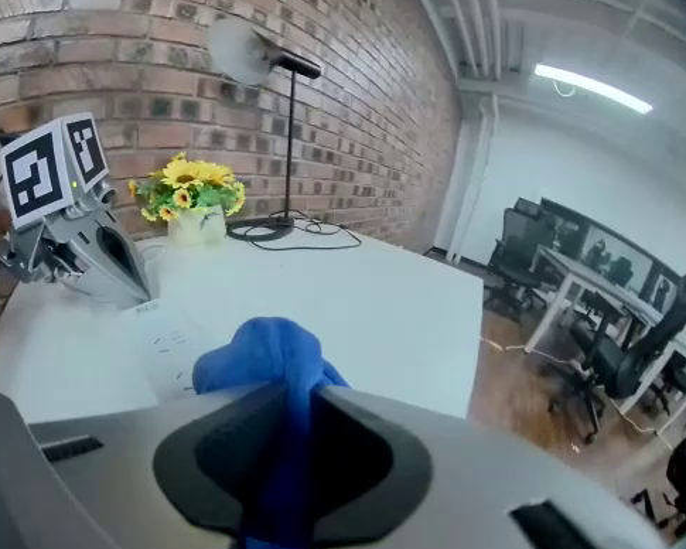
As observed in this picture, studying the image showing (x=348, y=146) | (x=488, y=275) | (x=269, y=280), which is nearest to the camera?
(x=269, y=280)

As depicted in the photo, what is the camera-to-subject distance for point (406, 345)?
0.238 meters

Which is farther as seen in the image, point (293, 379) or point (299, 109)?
point (299, 109)

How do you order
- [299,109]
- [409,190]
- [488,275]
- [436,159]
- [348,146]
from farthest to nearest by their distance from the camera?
[488,275]
[436,159]
[409,190]
[348,146]
[299,109]

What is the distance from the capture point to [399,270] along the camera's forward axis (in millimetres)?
441

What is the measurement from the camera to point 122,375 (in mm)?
108

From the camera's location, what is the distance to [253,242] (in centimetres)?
43.2

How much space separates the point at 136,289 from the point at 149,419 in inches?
7.00

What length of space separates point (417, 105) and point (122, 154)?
1.690m

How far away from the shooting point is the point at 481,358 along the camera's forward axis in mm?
1378

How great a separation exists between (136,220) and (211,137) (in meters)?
0.259

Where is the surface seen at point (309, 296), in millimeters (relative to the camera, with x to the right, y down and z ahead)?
(-46, 30, 289)

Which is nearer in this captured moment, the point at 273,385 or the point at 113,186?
the point at 273,385

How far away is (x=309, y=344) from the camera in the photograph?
109 millimetres

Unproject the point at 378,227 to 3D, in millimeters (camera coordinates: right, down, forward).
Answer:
(231, -303, 1375)

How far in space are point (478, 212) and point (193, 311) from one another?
3603 millimetres

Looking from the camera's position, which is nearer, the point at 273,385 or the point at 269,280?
the point at 273,385

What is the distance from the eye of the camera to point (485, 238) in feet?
9.752

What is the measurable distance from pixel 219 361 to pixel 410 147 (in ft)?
5.548

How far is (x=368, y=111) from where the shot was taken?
0.845 m

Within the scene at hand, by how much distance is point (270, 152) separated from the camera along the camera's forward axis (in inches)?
21.37

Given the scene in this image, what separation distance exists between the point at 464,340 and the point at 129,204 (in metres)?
0.638

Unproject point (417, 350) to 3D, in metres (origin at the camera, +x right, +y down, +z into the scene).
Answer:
(0.086, 0.084, 0.234)
